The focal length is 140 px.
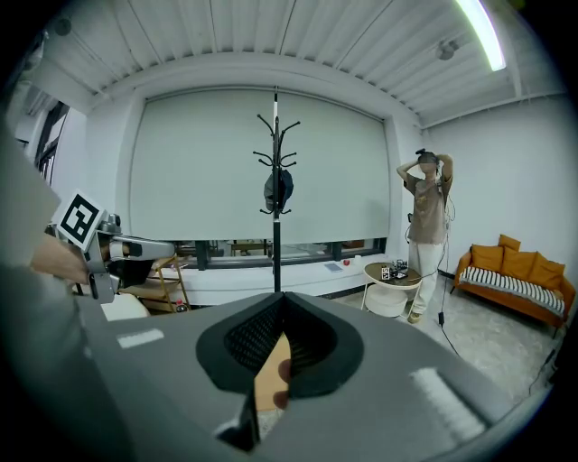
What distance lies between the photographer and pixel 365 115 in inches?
59.07

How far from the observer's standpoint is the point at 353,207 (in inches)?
61.92

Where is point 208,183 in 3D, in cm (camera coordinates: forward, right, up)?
(122.3, -76.3, 38.7)

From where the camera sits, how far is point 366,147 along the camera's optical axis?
5.052 ft

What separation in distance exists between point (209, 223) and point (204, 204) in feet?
0.638

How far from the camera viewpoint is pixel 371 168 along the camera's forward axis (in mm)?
1583

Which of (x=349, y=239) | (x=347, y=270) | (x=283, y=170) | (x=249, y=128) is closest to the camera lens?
(x=283, y=170)

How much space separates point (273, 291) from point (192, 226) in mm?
1048

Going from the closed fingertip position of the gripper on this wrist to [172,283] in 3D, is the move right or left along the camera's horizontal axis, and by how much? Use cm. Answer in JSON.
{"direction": "left", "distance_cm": 93.9}

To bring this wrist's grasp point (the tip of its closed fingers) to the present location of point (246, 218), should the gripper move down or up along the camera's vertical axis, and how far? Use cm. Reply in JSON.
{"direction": "up", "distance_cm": 9.2}

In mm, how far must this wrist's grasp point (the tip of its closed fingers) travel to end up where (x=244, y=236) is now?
1320

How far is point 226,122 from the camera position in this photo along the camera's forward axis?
1180 mm

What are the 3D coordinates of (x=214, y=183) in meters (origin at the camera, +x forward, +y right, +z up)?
(1.237, -0.699, 0.387)

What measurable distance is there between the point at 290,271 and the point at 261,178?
1025 mm

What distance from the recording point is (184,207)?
1.195 metres

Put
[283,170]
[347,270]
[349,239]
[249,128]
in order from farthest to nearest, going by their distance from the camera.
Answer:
[349,239]
[347,270]
[249,128]
[283,170]

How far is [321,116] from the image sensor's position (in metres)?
1.374

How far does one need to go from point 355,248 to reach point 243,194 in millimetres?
1720

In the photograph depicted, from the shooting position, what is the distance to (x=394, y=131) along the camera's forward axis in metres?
1.443

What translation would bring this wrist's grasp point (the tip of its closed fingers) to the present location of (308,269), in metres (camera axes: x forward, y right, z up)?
(1.367, 0.266, -0.471)

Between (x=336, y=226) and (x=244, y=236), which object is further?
(x=336, y=226)

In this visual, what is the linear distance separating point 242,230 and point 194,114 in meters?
1.410

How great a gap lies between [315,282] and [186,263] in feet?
4.852

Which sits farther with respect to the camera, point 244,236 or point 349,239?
point 349,239

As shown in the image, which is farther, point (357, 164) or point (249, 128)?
point (357, 164)

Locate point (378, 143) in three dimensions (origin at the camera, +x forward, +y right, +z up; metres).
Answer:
(1.584, 1.355, 1.156)

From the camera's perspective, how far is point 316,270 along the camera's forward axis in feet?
4.758
